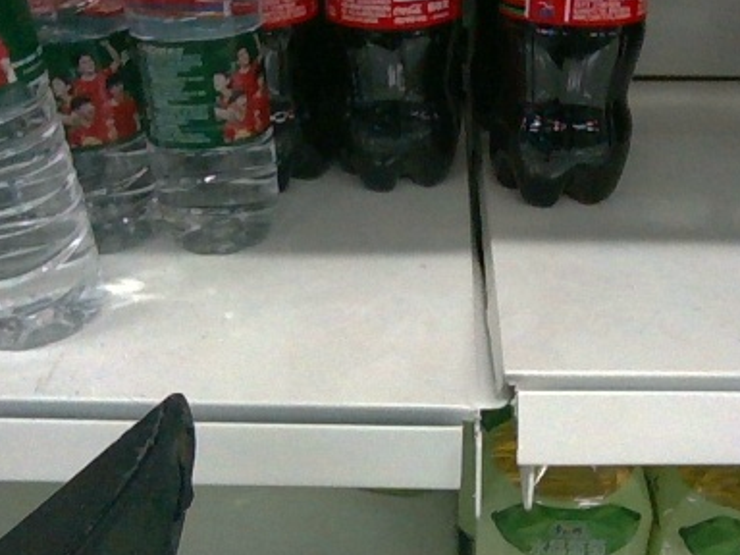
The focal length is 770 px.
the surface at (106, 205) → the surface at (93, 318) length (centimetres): 6.6
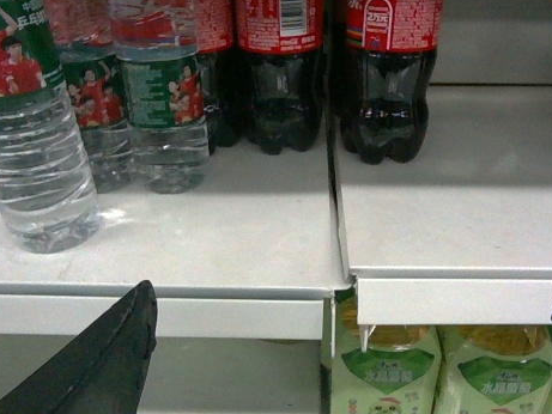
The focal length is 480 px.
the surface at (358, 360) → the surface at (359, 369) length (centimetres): 1.0
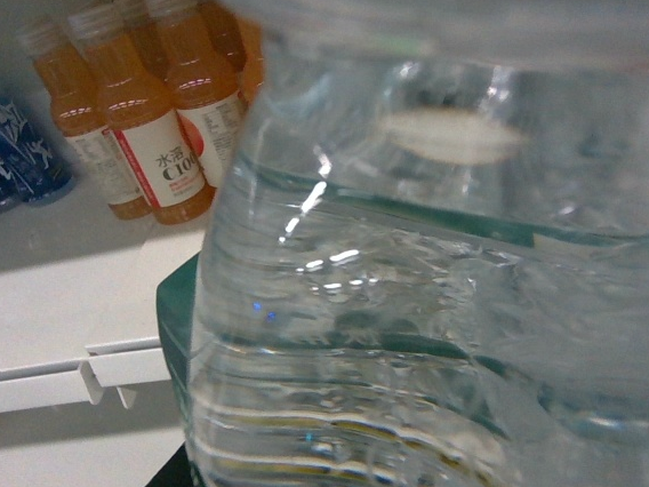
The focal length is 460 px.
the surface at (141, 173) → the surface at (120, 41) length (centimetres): 11.2
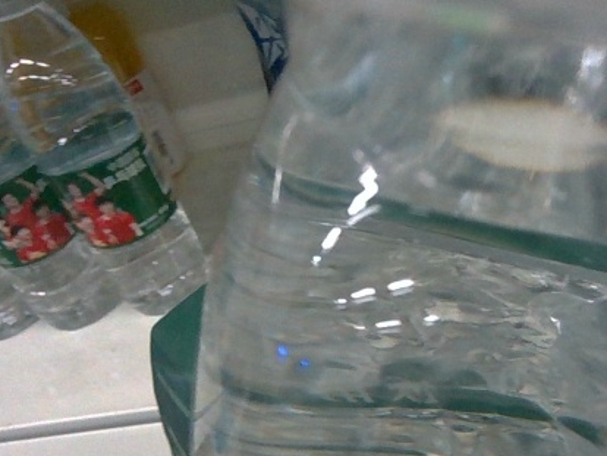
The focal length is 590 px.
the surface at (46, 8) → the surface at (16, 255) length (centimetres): 14.9
